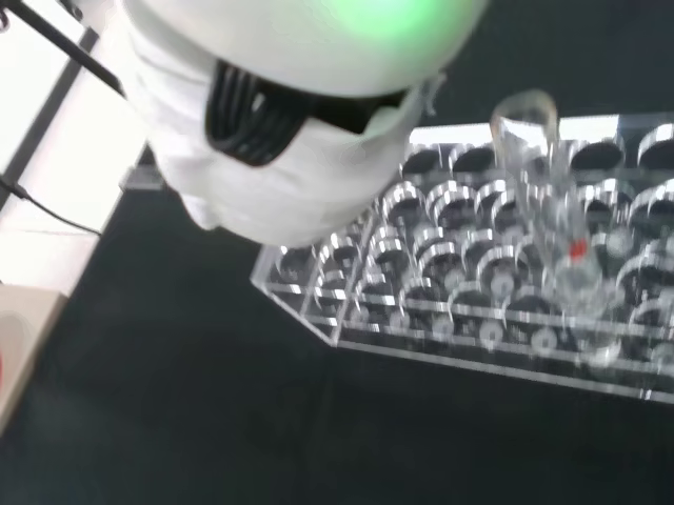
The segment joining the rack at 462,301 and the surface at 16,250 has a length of 2111 mm.
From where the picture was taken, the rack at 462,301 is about 298 mm away.
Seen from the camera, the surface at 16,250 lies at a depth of 2098 mm.
